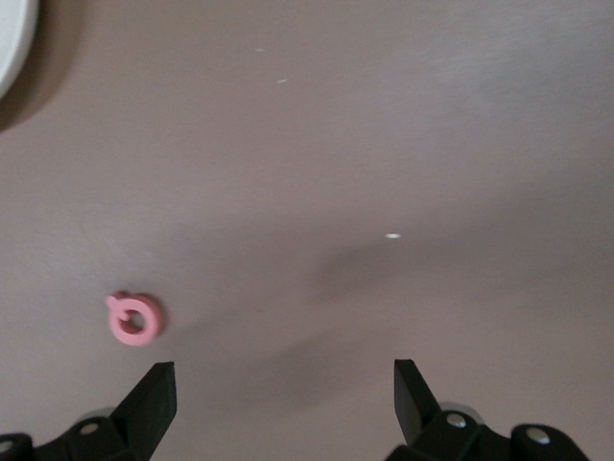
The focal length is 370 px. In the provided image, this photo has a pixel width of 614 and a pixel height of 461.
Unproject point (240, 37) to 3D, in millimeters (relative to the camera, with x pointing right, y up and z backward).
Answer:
(-40, 112, -212)

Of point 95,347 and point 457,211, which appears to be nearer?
point 457,211

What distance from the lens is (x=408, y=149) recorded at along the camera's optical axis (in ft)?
0.701

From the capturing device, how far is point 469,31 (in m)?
0.201

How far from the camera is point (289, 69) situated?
0.698ft

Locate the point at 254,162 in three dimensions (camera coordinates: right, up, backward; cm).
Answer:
(-3.3, 4.2, -22.3)

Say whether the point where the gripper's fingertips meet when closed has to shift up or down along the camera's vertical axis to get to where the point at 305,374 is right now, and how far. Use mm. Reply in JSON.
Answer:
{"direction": "down", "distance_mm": 33}

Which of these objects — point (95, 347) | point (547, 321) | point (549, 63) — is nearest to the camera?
point (549, 63)

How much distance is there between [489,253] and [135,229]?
219mm

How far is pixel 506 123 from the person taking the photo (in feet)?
0.678

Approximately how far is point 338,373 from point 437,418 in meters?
0.141

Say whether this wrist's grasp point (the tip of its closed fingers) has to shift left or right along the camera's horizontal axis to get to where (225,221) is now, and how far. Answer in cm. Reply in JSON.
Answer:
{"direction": "left", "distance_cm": 4.1}

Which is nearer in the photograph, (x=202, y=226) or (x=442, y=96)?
(x=442, y=96)

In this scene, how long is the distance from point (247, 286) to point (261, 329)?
30mm

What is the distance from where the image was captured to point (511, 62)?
201mm

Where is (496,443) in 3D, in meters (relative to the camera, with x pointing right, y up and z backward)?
(0.051, -0.058, -0.101)

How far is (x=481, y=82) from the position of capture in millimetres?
204

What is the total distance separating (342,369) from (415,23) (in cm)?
21.0

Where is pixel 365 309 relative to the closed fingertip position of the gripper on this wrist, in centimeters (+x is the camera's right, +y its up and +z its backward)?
(4.6, 1.1, -6.8)

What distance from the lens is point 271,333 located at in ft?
0.787

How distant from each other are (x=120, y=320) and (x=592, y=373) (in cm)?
29.9

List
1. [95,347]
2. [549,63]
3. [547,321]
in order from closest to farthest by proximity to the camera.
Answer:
[549,63], [547,321], [95,347]

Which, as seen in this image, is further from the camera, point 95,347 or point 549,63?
point 95,347

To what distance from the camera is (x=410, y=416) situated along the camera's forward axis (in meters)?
0.123

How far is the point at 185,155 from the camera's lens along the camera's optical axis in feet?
0.742

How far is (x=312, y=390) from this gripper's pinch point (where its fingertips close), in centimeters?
9.2

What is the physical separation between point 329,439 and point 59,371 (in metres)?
0.195
